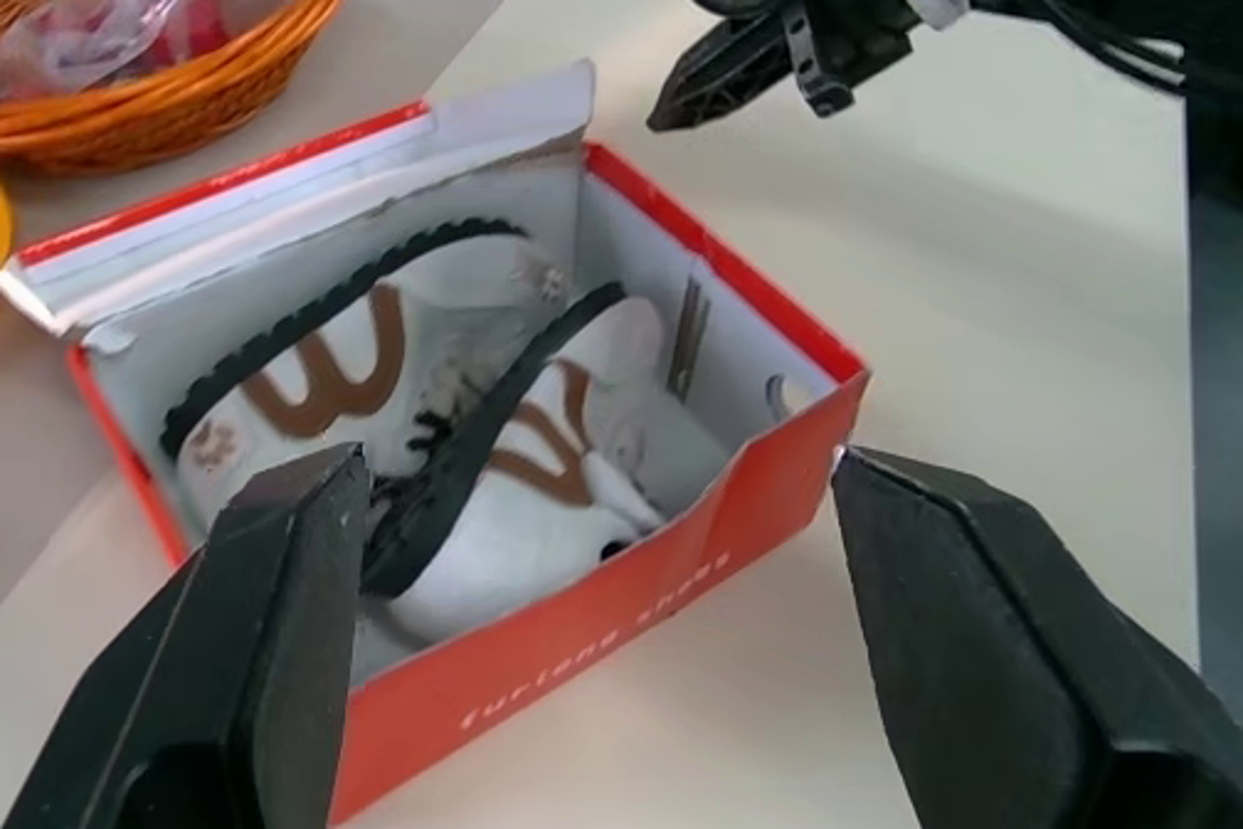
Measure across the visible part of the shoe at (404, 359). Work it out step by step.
Physical size ≈ 14.6 cm
Endpoints: (187, 500), (554, 263)
Size in the image = √((554 − 187)² + (500 − 263)²) = 437 px
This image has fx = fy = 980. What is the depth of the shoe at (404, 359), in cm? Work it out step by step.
Depth = focal length × physical size / size in the image = 980 × 14.6 / 437 = 32.7 cm
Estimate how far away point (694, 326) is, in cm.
32.9
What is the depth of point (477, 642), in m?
0.229
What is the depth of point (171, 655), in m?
0.066
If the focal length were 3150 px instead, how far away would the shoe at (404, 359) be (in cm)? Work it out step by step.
Depth = focal length × physical size / size in the image = 3150 × 14.6 / 437 = 105.2 cm
